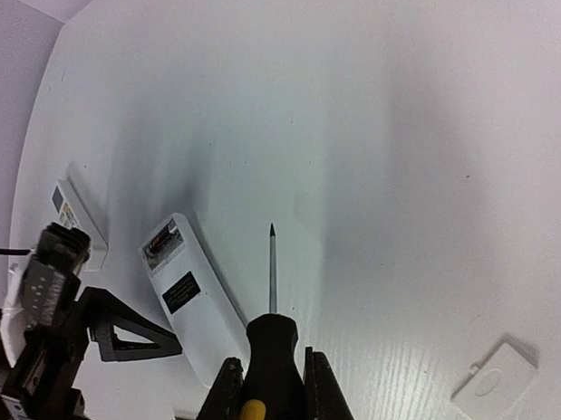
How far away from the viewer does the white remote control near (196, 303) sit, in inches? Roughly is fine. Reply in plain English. Relative to the camera, the white remote control near (196, 303) sits at a depth of 8 inches.
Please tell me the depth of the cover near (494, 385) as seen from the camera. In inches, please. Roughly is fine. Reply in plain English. Measured from the camera, the cover near (494, 385) is 5 inches away.
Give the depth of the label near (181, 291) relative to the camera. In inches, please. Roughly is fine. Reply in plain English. The camera is separated from the label near (181, 291) by 8 inches.
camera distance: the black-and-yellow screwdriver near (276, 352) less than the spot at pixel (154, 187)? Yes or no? Yes
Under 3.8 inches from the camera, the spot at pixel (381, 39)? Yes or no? No
